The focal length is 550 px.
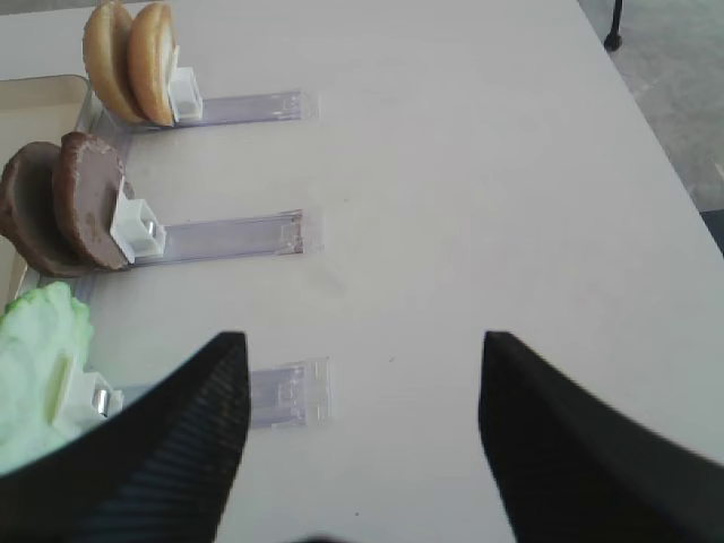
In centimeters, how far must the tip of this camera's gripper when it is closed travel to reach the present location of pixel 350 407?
21.8

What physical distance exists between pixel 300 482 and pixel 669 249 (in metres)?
0.291

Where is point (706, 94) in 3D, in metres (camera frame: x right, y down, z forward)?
(1.038, -0.484, 1.693)

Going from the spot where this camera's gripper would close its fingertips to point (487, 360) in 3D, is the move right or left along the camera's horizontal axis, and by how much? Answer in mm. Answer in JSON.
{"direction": "right", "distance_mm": 26}

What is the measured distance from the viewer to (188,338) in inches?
14.29

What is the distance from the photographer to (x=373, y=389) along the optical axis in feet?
1.101

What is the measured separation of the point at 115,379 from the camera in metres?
0.348

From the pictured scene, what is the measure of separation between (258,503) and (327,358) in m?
0.091

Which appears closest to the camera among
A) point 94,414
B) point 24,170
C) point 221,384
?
point 221,384

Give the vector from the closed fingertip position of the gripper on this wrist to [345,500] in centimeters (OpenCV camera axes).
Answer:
(-1.0, 10.8, 17.6)

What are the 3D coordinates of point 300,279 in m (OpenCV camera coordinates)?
(-0.046, 0.018, 0.387)

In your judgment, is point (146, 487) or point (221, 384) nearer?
point (146, 487)

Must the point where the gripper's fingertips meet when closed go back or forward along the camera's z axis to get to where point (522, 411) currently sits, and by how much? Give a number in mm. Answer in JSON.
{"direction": "back", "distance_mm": 27}

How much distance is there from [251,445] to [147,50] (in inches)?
11.64

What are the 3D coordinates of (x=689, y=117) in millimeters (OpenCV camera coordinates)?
(952, -401, 1636)

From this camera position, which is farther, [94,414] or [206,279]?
[206,279]

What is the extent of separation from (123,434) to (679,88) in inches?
78.39

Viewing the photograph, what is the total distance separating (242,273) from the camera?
39.2 centimetres

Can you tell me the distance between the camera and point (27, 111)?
51.0cm

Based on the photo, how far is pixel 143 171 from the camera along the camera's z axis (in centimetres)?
46.0

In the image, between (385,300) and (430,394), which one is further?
(385,300)

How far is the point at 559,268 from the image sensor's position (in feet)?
1.255

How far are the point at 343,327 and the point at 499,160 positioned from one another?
0.194 m

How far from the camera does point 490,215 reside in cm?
41.3

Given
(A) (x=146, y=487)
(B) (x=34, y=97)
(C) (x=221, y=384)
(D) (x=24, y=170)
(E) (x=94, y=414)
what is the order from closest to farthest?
(A) (x=146, y=487) → (C) (x=221, y=384) → (E) (x=94, y=414) → (D) (x=24, y=170) → (B) (x=34, y=97)

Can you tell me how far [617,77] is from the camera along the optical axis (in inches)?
19.77

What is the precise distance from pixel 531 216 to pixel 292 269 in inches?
7.09
